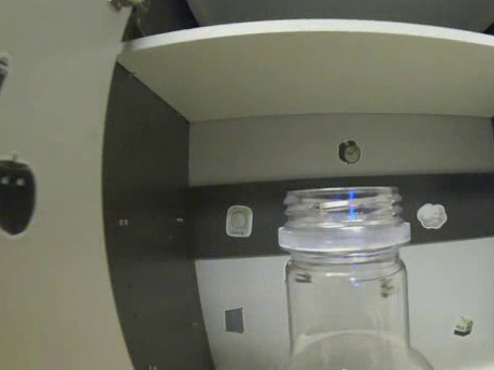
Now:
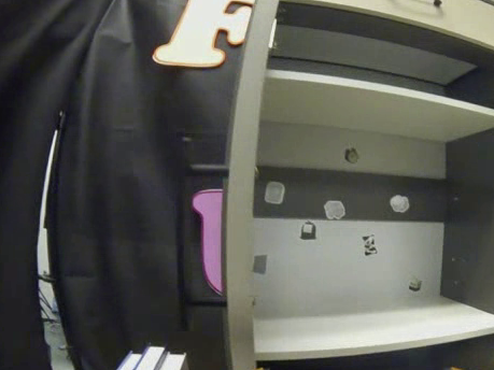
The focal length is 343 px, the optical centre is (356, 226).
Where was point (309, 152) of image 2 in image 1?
[284, 155]
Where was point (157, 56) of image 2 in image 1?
hidden
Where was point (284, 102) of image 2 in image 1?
[215, 80]
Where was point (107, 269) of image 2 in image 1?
hidden
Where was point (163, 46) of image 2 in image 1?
hidden
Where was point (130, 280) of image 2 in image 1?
hidden
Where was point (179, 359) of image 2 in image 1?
out of view
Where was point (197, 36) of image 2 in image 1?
hidden
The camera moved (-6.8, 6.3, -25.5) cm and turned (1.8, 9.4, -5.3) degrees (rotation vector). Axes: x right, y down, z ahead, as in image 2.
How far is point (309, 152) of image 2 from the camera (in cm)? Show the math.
Match in image 1: (284, 155)
Lens distortion: too large to triangulate
Estimated depth ≈ 70.3 cm
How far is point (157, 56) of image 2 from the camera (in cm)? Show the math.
Match in image 1: hidden, so can't triangulate
Estimated depth ≈ 62.5 cm
